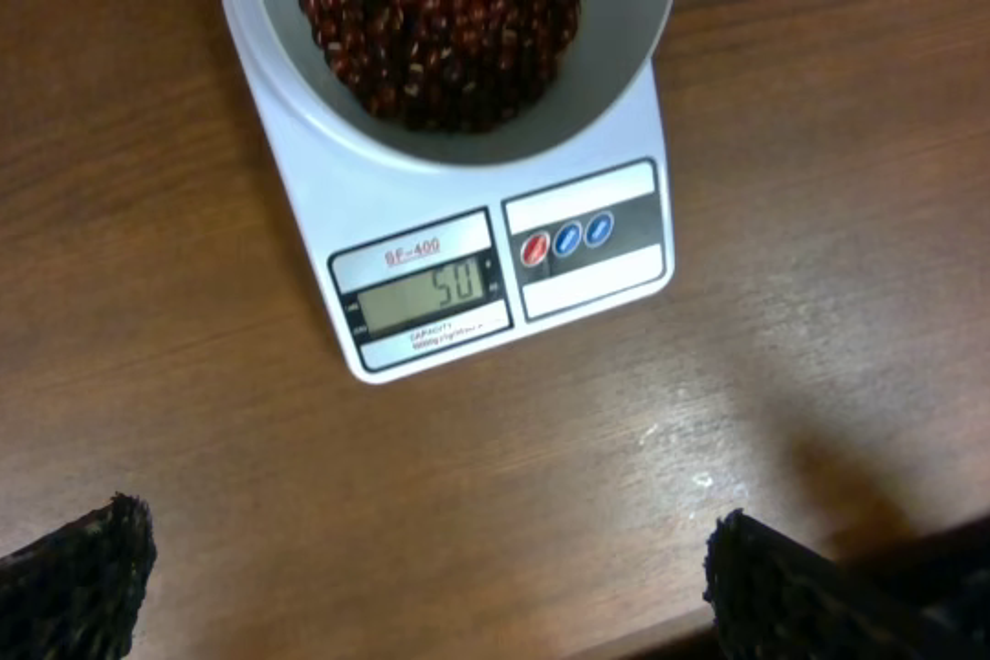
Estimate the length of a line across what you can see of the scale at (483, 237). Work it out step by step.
True size ~ 15.8 cm
Edge pixels: (287, 191), (669, 186)
Apparent size = sqrt((669 - 287)**2 + (191 - 186)**2) = 382 px
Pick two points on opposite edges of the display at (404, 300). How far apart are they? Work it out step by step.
True size ~ 5.0 cm
Edge pixels: (364, 313), (480, 277)
Apparent size = sqrt((480 - 364)**2 + (313 - 277)**2) = 121 px
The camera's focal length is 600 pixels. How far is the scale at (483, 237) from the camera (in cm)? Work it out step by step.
Distance = focal length * true size / apparent size = 600 * 15.8 / 382 = 24.8 cm
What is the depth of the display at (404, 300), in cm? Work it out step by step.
Distance = focal length * true size / apparent size = 600 * 5.0 / 121 = 24.8 cm
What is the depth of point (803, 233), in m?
0.292
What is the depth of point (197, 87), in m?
0.232
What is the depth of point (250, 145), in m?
0.241
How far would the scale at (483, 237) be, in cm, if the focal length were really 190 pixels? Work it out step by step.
Distance = focal length * true size / apparent size = 190 * 15.8 / 382 = 7.9 cm
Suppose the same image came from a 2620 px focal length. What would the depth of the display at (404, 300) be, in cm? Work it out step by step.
Distance = focal length * true size / apparent size = 2620 * 5.0 / 121 = 108.3 cm
